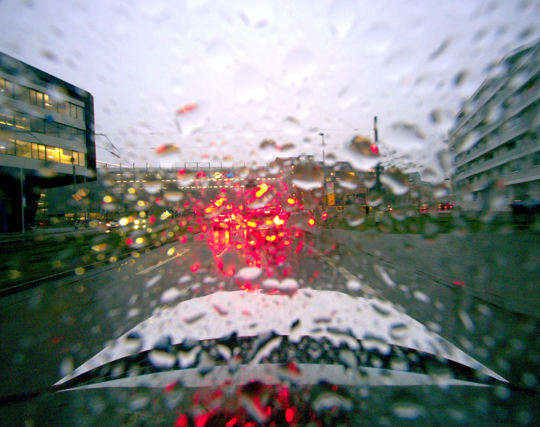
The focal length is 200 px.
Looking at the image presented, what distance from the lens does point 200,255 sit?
7475 millimetres

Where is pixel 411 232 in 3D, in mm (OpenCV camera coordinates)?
(7979, 1147, 11712)

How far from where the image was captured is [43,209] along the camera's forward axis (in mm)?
36293

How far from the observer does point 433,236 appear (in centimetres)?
959

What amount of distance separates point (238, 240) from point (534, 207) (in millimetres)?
17720

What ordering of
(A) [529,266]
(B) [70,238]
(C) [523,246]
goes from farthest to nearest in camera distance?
1. (B) [70,238]
2. (C) [523,246]
3. (A) [529,266]

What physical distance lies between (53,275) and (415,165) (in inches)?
681

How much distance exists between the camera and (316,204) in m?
17.3

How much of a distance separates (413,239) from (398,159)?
669cm

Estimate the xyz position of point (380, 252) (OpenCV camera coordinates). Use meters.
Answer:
(3.84, 1.43, 7.28)

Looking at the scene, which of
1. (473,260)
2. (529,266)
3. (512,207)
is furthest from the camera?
(512,207)

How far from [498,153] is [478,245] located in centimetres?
3732

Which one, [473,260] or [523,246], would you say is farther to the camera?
[523,246]

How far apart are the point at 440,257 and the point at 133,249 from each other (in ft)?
37.4

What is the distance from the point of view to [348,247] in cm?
867

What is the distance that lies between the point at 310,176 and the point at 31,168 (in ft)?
122

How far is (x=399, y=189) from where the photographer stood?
13503mm

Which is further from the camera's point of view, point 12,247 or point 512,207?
point 512,207

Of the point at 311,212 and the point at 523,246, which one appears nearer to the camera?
the point at 523,246

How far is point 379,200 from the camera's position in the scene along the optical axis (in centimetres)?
1685

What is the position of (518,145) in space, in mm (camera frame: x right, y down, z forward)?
(30597, -8309, 25318)

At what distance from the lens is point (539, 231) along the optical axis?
9462 mm

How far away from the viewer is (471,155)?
38162 millimetres
